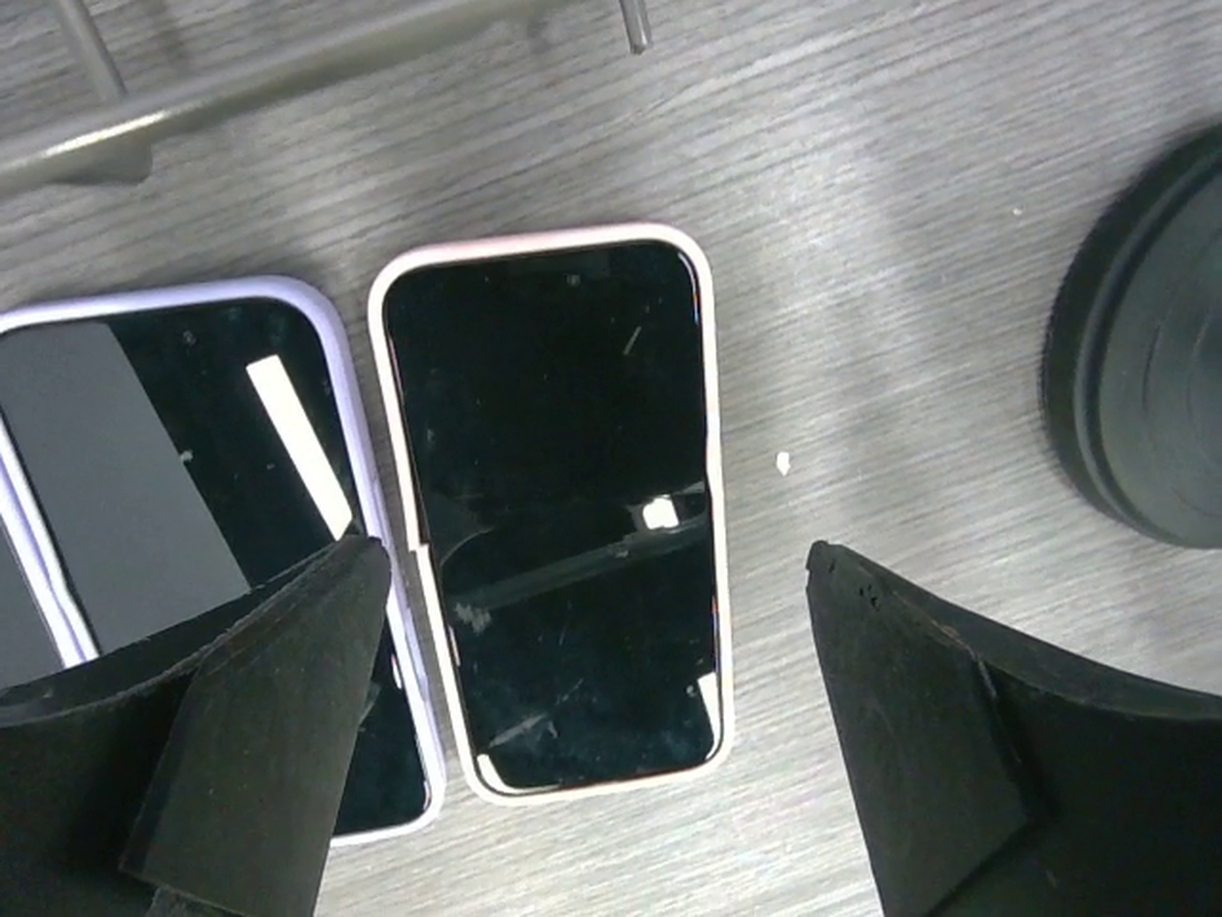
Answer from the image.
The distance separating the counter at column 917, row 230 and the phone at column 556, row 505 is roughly 108 mm.
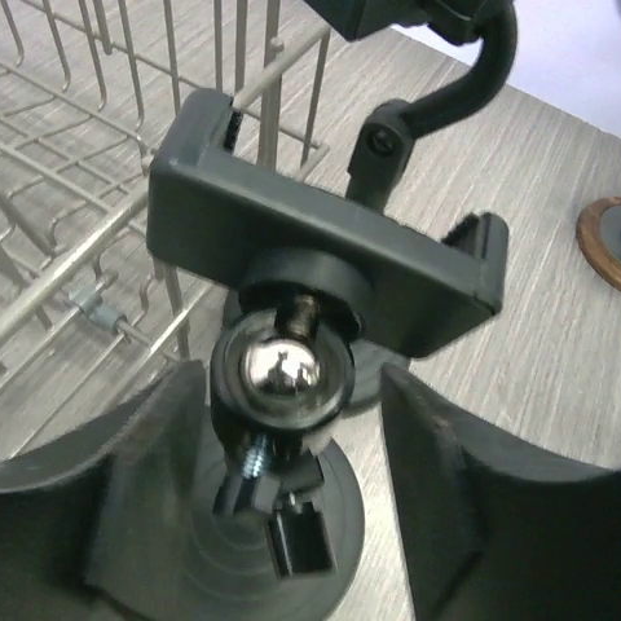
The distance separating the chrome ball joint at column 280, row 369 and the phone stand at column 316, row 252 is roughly 23 mm.
